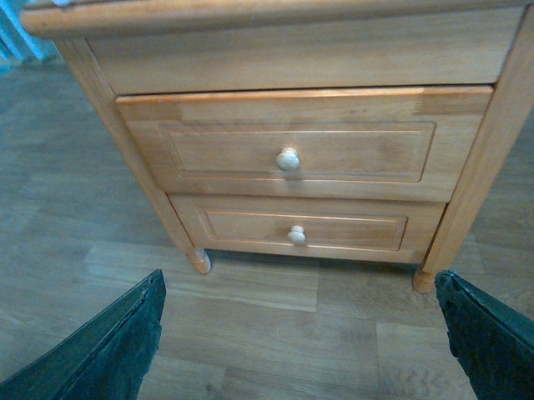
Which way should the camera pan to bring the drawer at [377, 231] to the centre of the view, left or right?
Right.
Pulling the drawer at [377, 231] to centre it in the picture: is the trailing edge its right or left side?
Right.
